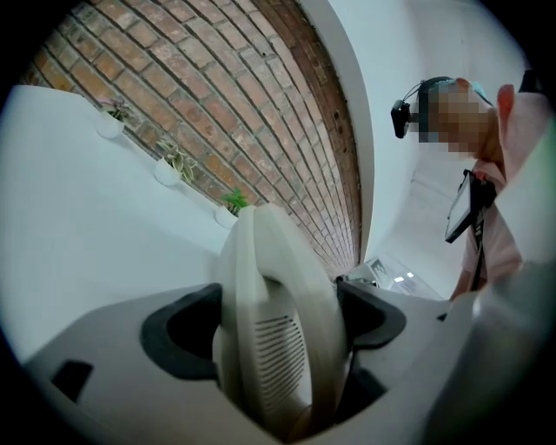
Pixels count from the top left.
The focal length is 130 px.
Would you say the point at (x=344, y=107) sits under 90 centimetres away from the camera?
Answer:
Yes.
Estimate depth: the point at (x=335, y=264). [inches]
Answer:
Around 62.4 inches.
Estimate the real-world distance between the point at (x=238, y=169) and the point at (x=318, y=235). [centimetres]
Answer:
Around 70.2 centimetres.
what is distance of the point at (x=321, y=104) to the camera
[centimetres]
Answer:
Around 39.8 centimetres.
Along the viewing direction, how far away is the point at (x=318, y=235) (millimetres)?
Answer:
Around 897 millimetres.
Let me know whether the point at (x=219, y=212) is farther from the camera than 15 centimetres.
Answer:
Yes.
